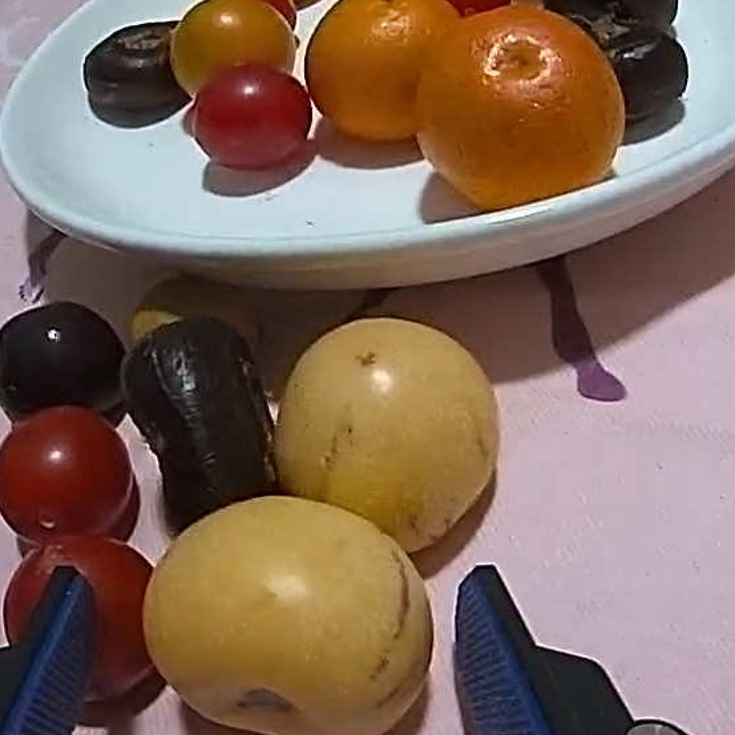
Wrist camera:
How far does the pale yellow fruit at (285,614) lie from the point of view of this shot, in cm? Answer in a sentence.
The pale yellow fruit at (285,614) sits 10.6 centimeters from the camera.

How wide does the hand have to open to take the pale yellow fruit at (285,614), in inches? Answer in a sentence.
Measured across, the pale yellow fruit at (285,614) comes to 1.6 inches.

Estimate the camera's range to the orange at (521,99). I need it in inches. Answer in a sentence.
The depth of the orange at (521,99) is 6.1 inches.

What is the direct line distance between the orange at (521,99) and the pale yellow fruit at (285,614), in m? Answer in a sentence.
The actual distance between the orange at (521,99) and the pale yellow fruit at (285,614) is close to 0.112 meters.

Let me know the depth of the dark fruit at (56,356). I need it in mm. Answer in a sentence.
The dark fruit at (56,356) is at a depth of 178 millimeters.

